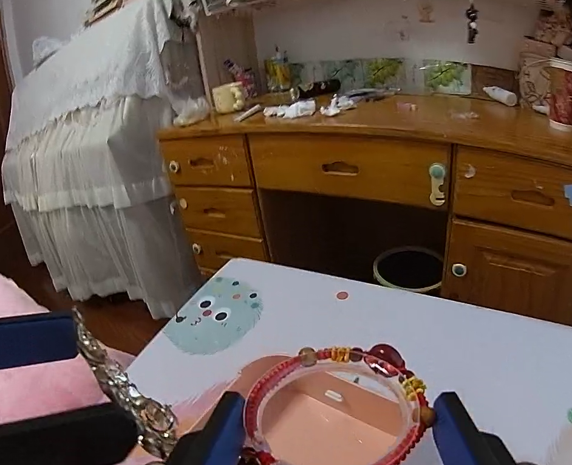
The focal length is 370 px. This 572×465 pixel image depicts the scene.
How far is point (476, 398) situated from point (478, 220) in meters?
0.534

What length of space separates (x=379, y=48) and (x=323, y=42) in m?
0.203

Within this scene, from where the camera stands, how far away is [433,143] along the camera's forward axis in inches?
26.31

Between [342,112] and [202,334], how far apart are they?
2.146ft

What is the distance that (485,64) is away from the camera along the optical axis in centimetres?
94.7

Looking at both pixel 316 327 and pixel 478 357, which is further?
pixel 316 327

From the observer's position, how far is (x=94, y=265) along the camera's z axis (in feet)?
4.835

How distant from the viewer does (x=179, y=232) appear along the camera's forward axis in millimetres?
1289

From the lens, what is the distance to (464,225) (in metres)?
0.711

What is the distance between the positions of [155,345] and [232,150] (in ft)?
2.156

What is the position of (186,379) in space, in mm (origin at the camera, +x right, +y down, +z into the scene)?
(-98, 135, 326)

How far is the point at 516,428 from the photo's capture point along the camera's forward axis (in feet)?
0.705

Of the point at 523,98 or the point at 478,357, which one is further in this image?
the point at 523,98

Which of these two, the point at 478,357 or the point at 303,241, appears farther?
the point at 303,241

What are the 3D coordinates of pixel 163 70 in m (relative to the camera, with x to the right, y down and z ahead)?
(-0.412, -0.544, 1.102)

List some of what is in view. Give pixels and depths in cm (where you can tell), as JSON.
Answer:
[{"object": "wooden desk", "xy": [387, 155], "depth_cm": 73.5}, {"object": "bin", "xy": [408, 268], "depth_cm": 112.3}, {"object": "red braided cord bracelet", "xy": [338, 417]}]

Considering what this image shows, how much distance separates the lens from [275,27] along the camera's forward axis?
48.97 inches

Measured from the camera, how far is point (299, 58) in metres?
1.270
